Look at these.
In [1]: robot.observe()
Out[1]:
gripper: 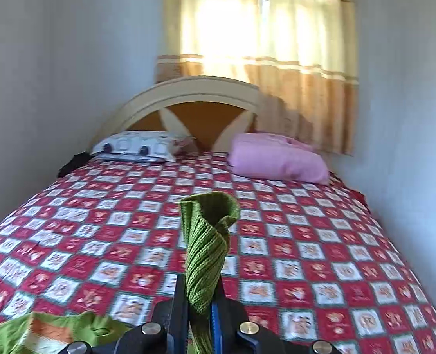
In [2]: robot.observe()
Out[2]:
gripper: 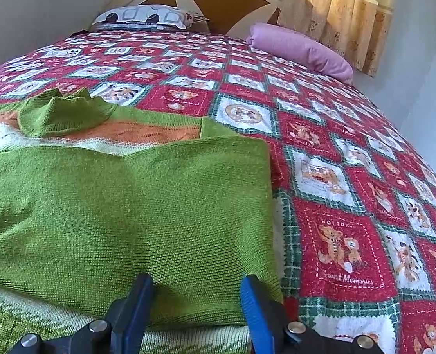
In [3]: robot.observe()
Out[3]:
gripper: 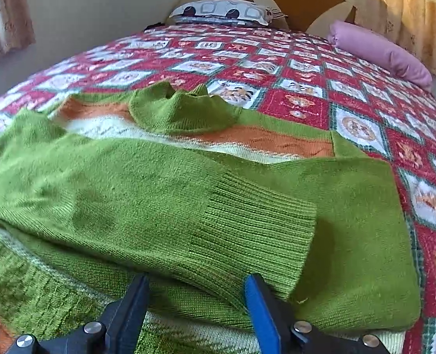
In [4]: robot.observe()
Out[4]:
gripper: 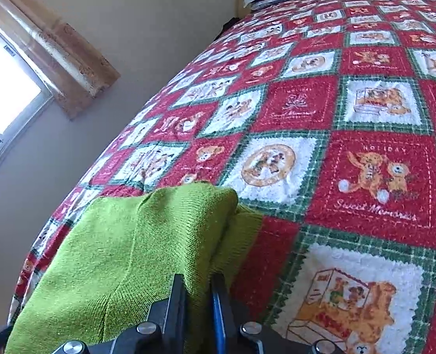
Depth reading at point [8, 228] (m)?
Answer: Its depth is about 0.9 m.
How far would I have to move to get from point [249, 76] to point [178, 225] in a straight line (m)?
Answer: 0.3 m or so.
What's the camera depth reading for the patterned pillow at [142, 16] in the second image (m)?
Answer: Maybe 1.1 m.
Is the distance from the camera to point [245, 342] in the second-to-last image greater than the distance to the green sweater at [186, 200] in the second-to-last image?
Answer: no
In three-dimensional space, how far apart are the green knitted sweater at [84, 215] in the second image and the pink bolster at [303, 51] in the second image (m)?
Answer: Looks like 1.2 m.
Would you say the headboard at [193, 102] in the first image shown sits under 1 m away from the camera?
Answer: no
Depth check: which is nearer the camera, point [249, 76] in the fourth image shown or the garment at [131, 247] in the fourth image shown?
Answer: The garment at [131, 247] in the fourth image shown is closer.
